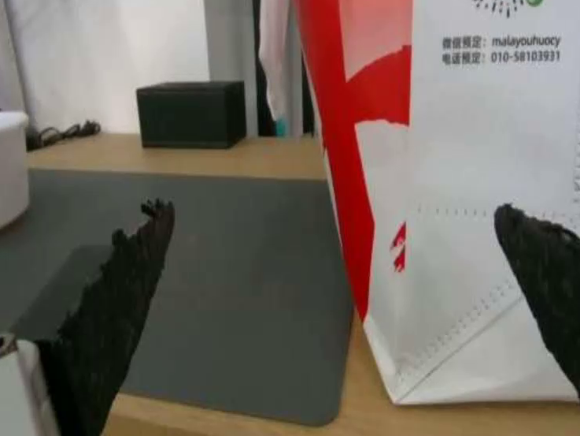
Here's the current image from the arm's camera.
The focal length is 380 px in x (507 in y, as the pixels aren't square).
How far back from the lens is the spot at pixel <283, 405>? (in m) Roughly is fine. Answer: 0.27 metres.
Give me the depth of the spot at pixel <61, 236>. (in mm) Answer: 504 millimetres.
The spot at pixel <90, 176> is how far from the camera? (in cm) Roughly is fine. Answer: 70 centimetres.
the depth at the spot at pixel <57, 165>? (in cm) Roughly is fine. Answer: 76 centimetres.
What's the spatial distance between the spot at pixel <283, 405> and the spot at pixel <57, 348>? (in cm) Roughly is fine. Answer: 22 centimetres.
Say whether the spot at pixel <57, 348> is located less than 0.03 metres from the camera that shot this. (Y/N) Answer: N.
